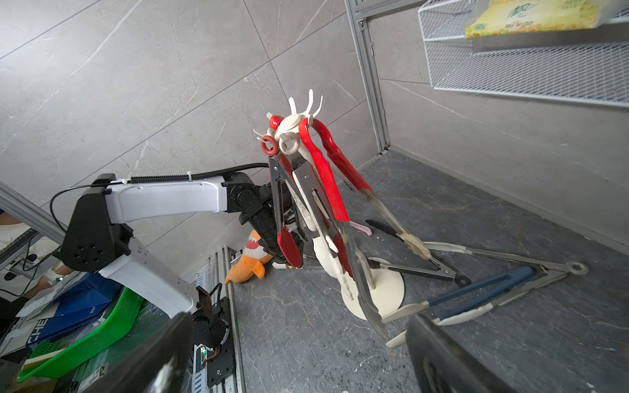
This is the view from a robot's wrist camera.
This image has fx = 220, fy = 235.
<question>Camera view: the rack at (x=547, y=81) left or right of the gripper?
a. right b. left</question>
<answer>a.</answer>
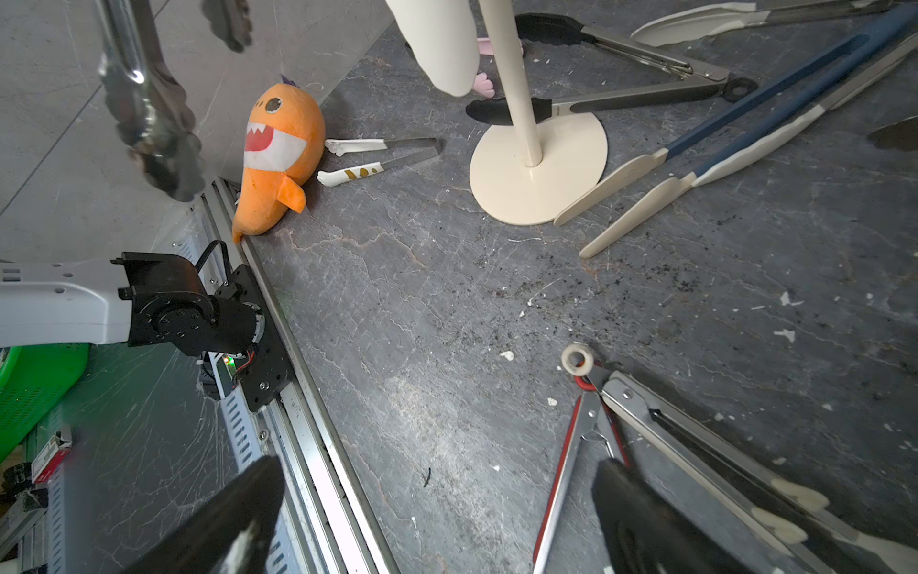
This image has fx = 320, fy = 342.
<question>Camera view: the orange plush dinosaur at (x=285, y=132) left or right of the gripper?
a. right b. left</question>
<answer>b.</answer>
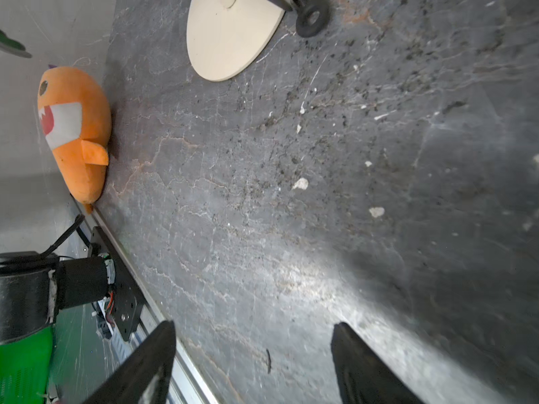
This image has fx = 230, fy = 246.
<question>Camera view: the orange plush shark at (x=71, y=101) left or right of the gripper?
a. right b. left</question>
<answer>b.</answer>
